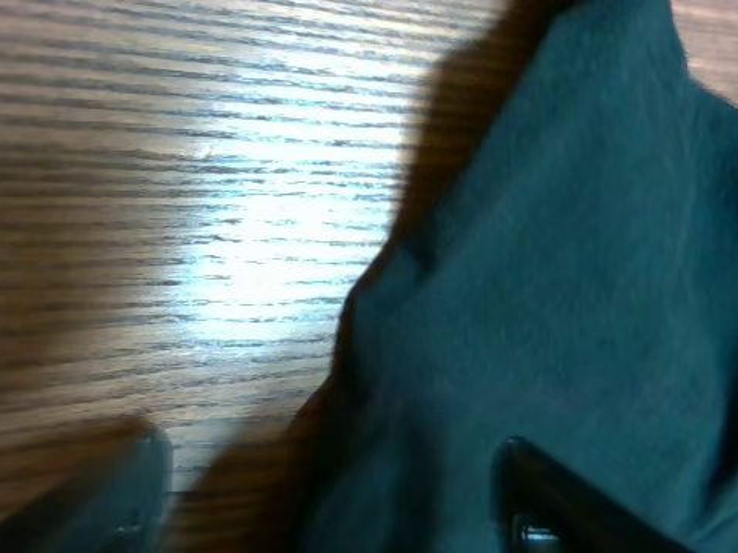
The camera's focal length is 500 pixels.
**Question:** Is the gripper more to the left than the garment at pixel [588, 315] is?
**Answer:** yes

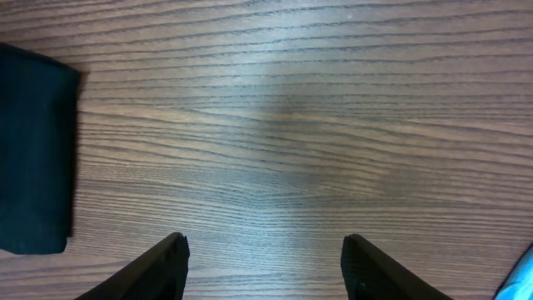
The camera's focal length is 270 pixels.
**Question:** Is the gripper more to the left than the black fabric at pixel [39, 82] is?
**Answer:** no

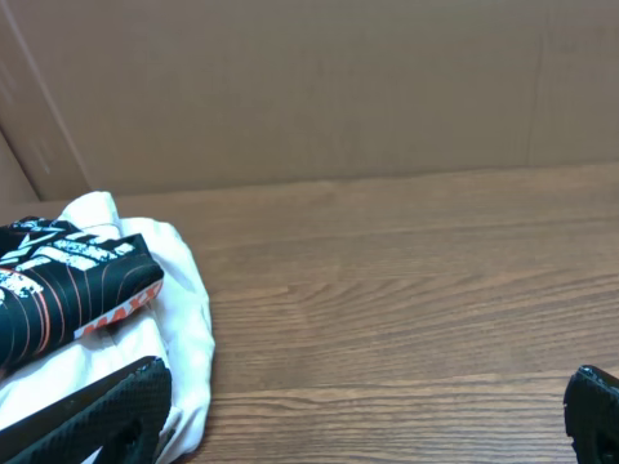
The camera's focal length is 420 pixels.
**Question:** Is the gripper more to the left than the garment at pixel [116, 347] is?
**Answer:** no

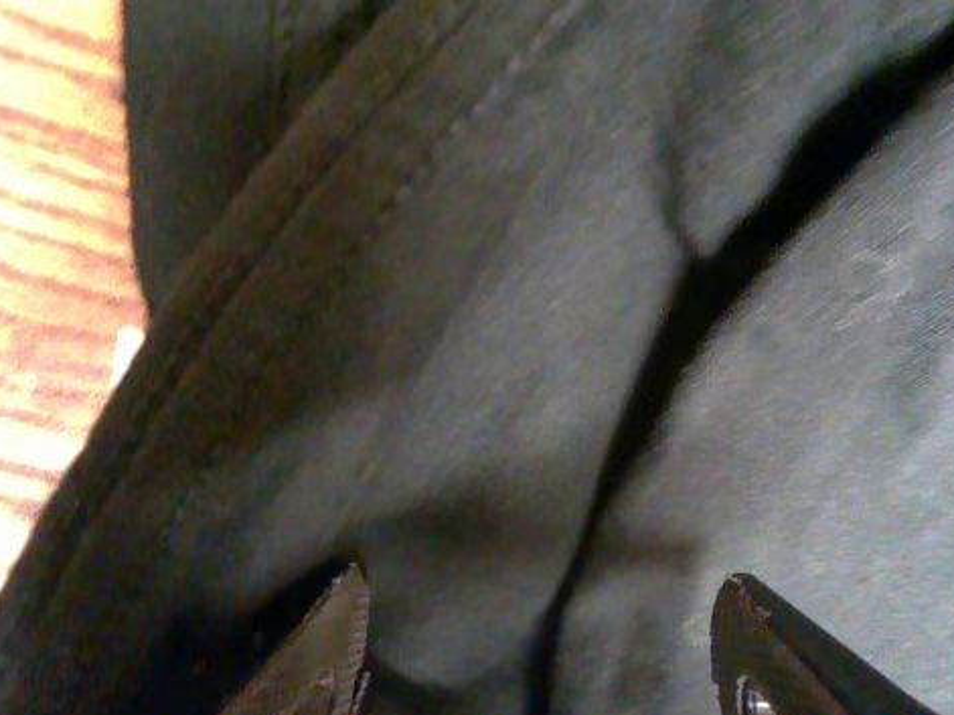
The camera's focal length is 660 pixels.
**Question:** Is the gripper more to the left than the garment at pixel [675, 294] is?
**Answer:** yes

